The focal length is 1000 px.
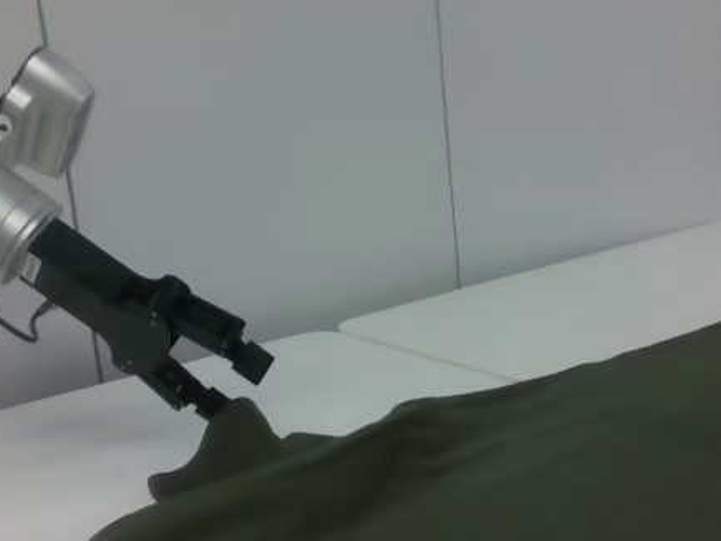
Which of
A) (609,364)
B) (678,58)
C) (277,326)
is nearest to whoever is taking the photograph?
(609,364)

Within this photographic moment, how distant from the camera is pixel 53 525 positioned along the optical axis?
566 millimetres

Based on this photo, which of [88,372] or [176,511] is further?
[88,372]

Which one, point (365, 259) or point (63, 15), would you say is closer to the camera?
point (63, 15)

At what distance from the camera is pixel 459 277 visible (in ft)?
3.627

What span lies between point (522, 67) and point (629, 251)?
248 mm

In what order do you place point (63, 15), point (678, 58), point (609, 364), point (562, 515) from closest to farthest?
1. point (562, 515)
2. point (609, 364)
3. point (63, 15)
4. point (678, 58)

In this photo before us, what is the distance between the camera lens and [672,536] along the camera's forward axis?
479mm

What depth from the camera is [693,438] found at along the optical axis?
23.29 inches

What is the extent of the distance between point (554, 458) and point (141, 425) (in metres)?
0.308

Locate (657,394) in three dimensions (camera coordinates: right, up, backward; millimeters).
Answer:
(195, -81, -675)

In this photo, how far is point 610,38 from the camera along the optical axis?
3.796 ft

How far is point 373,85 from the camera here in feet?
3.329

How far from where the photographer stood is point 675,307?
896mm

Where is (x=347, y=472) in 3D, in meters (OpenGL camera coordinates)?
(-0.007, -0.113, -0.563)

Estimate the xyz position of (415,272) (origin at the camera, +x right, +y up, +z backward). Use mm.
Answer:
(58, -3, -1074)

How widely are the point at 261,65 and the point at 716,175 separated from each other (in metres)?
0.626

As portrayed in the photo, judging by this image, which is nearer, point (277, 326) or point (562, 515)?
point (562, 515)

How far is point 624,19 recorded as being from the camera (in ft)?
3.812

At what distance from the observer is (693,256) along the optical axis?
1102mm

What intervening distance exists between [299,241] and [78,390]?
0.271 meters

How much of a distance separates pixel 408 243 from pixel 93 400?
39.5 cm

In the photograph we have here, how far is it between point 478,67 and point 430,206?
6.17 inches
